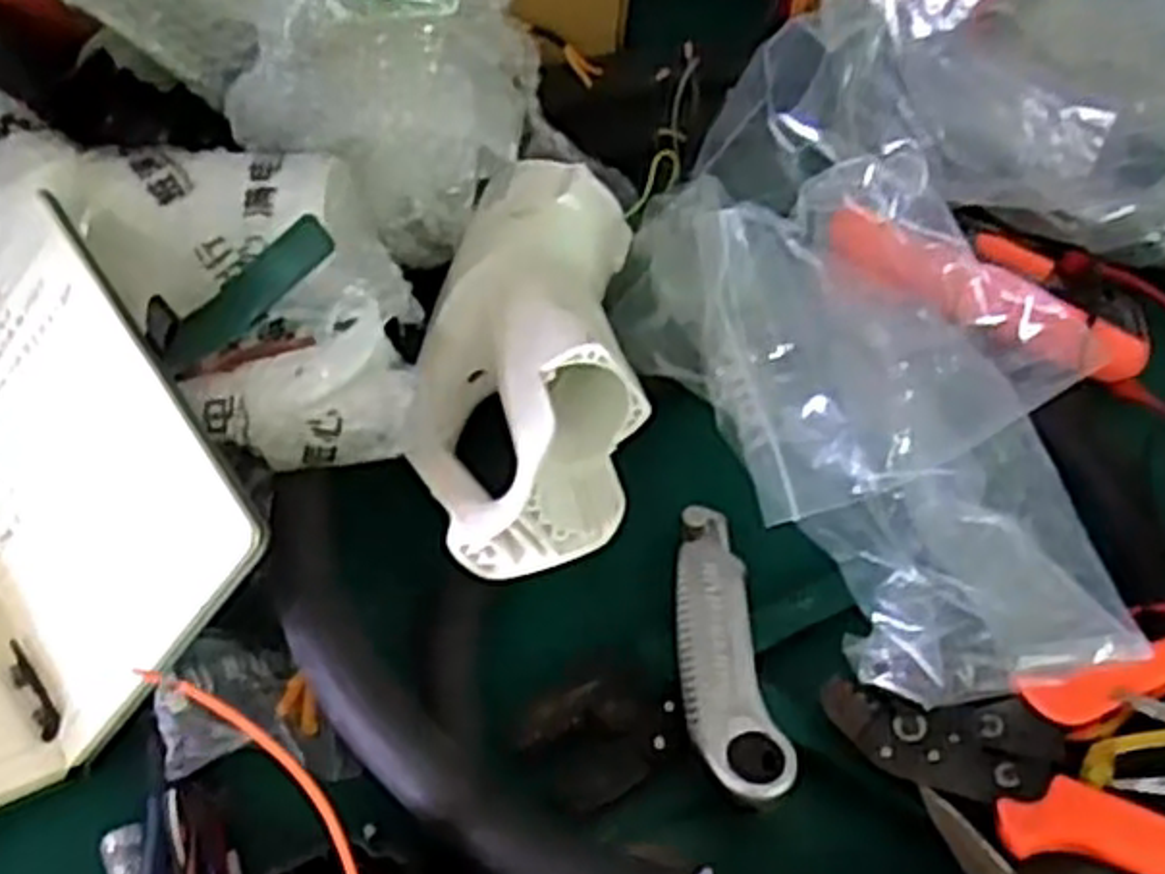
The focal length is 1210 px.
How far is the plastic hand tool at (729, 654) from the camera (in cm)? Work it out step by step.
Edge pixels: (685, 507), (768, 803)
Physical size across the line of sight ~ 13.5 cm
Apparent size = sqrt((768 - 685)**2 + (803 - 507)**2) = 307 px
Depth = focal length * physical size / apparent size = 1210 * 13.5 / 307 = 53.2 cm
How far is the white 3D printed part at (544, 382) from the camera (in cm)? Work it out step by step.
Edge pixels: (563, 161), (497, 581)
Physical size across the line of sight ~ 19.9 cm
Apparent size = sqrt((563 - 497)**2 + (581 - 161)**2) = 425 px
Depth = focal length * physical size / apparent size = 1210 * 19.9 / 425 = 56.7 cm
